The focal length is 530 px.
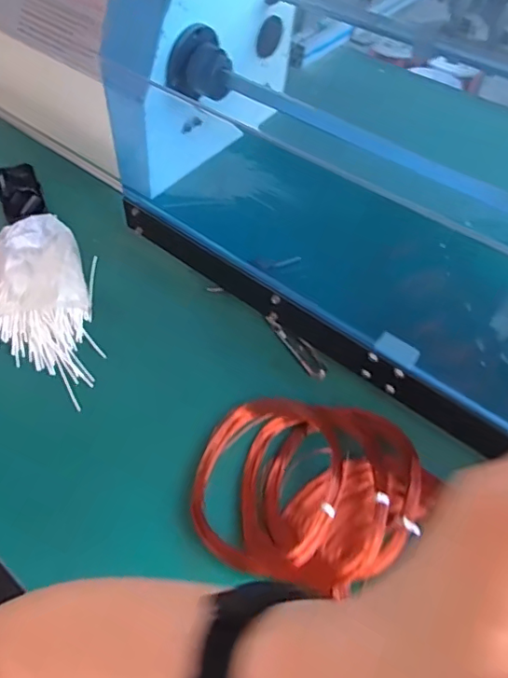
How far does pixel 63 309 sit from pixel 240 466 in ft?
0.844

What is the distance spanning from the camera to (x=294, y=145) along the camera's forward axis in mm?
798

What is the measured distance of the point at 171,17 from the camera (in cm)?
55.1

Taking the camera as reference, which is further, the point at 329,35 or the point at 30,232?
the point at 329,35

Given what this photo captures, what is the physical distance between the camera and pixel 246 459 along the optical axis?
496 mm

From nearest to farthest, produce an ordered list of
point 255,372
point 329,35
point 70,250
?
point 255,372
point 70,250
point 329,35

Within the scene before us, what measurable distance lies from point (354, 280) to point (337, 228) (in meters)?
0.099

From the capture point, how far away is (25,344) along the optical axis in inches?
21.42

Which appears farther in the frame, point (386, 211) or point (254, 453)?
point (386, 211)

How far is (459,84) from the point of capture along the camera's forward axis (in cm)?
207.9

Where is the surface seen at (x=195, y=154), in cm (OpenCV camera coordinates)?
(-8.2, -25.5, 71.2)

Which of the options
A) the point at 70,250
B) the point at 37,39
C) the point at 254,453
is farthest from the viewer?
the point at 37,39

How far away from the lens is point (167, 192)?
2.306ft

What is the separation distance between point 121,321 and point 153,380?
8.4cm

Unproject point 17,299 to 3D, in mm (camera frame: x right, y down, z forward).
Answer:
(-264, -43, 568)

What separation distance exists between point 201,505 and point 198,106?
487 millimetres

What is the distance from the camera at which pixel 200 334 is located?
58.4cm

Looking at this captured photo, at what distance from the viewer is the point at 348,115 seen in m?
0.887

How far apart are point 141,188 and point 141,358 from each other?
0.252 metres

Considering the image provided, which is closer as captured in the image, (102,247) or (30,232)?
(30,232)

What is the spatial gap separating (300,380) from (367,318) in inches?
4.24

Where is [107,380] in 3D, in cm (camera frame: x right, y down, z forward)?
(-15.1, 4.2, 53.8)

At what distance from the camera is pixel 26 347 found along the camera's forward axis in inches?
21.40
